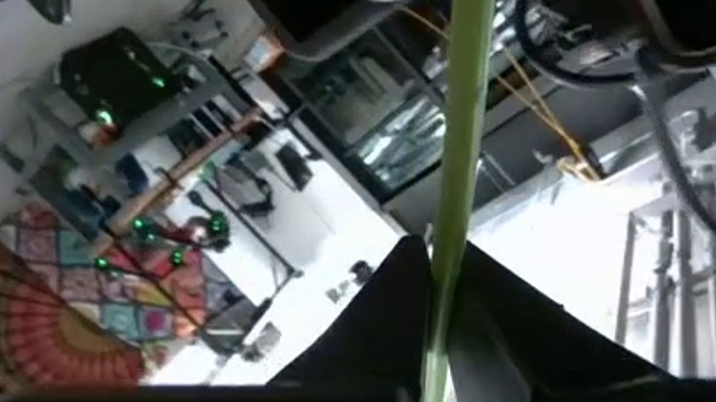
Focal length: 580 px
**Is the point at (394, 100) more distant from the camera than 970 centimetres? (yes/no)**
No.

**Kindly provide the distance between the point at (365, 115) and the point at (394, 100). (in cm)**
29.7 centimetres.

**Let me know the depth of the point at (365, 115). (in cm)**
521.5 centimetres.

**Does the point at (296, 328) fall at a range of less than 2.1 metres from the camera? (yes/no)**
No.

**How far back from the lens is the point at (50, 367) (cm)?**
455.6 centimetres.

